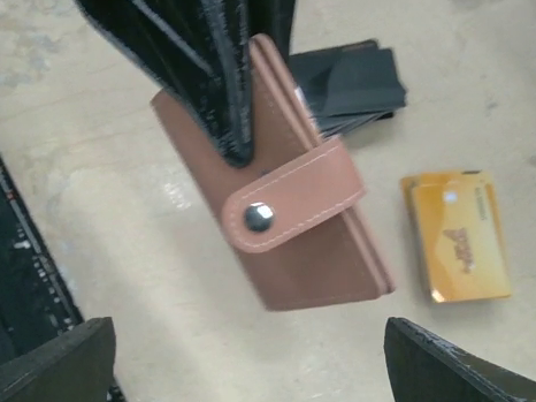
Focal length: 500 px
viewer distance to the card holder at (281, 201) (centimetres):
15.5
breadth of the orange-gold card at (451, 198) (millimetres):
59
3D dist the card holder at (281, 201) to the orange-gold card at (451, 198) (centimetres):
24.7
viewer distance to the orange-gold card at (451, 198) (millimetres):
361
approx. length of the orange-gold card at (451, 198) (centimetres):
9.4
